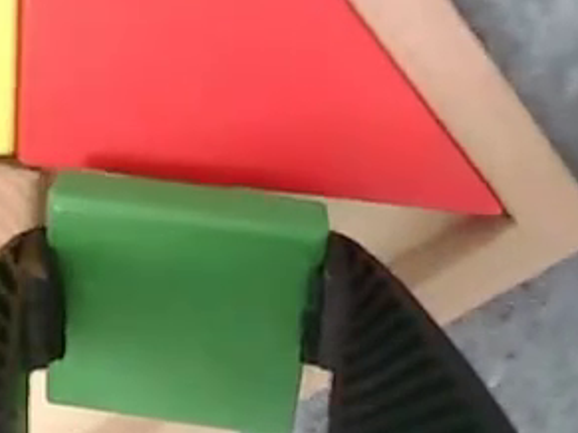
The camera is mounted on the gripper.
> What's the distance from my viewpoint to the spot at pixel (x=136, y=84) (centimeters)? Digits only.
12.5
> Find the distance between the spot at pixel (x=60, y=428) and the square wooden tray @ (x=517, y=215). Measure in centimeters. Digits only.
8.9
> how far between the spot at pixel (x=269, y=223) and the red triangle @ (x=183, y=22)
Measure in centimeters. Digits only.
3.0
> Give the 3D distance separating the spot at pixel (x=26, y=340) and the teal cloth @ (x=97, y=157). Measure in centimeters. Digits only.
Not visible.
